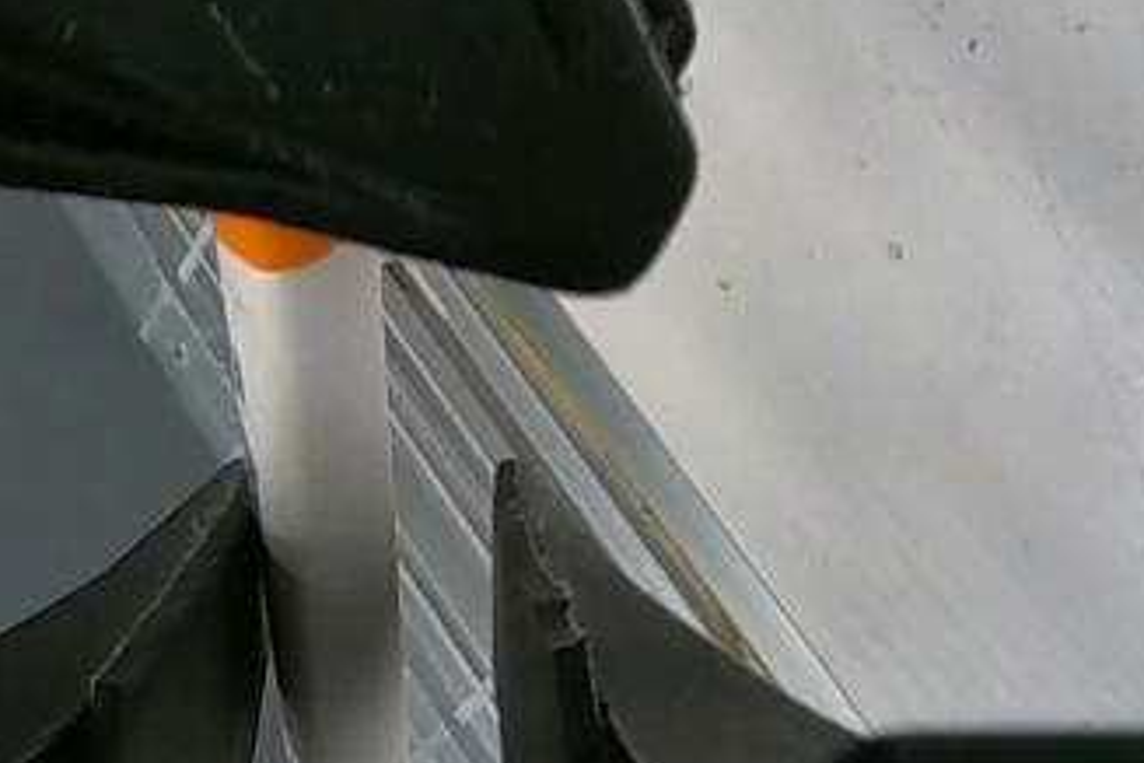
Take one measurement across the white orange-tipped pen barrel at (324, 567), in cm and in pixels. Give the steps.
True size: about 1.2 cm
Edges: (272, 571), (398, 562)
Apparent size = sqrt((398 - 272)^2 + (571 - 562)^2) = 126 px
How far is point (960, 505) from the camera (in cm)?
24.9
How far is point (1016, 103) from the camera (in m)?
0.228
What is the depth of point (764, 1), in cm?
25.8
